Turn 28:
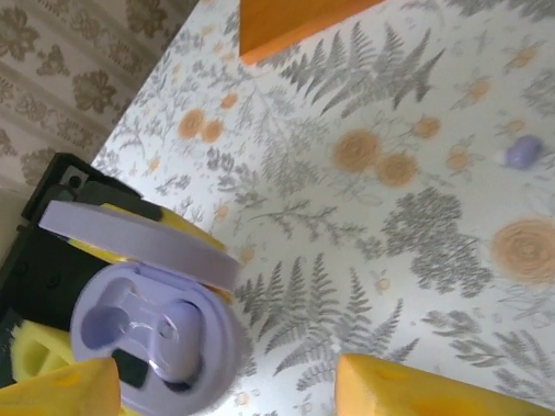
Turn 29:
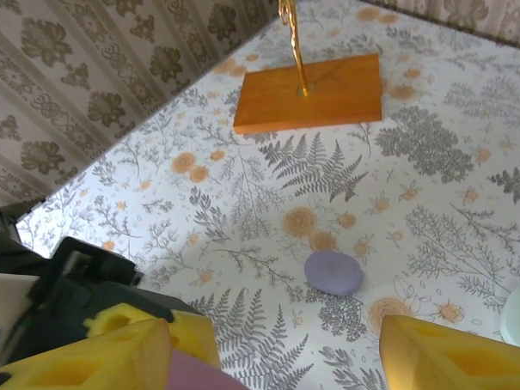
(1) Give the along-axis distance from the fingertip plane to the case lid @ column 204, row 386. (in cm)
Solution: 0.9
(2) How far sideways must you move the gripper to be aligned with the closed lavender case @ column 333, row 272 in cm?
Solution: 6.3 to the right
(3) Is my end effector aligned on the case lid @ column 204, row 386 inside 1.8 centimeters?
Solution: no
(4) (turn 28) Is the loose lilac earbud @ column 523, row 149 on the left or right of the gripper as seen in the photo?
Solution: right
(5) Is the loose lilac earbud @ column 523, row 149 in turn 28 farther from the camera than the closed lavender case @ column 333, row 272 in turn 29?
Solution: no
